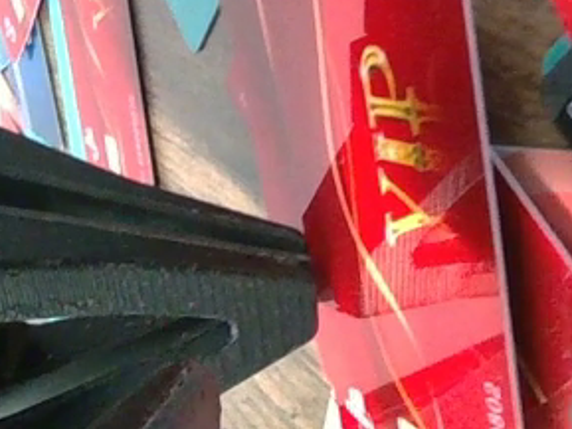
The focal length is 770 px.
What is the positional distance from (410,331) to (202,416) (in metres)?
0.034

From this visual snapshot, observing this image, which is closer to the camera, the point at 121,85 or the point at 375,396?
the point at 375,396

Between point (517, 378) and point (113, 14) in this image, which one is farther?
point (113, 14)

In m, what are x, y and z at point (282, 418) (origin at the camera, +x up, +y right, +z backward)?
(-0.047, 0.000, -0.188)

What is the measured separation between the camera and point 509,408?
4.03 inches

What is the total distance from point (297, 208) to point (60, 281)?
0.145ft

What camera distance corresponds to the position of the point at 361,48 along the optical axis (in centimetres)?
10.7

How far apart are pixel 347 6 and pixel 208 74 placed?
65 mm

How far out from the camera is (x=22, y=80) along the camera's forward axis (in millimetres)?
303

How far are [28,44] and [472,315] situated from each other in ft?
0.750

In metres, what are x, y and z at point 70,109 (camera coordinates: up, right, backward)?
(0.034, -0.069, -0.258)

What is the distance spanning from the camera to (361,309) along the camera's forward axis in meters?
0.129

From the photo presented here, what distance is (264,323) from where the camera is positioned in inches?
5.21

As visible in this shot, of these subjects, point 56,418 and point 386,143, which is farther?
point 56,418

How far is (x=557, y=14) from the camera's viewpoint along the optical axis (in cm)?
8.3

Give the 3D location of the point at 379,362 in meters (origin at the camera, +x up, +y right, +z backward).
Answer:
(-0.024, 0.016, -0.130)

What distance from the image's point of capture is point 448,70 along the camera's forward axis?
0.092m

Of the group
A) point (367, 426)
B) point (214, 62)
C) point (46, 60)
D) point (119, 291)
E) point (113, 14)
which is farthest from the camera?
point (46, 60)

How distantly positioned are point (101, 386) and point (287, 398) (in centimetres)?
5.1

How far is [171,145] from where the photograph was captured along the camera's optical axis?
198 millimetres

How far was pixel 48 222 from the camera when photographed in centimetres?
12.0

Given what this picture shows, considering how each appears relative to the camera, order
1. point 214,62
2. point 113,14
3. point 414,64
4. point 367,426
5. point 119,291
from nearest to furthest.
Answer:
point 414,64 → point 119,291 → point 367,426 → point 214,62 → point 113,14
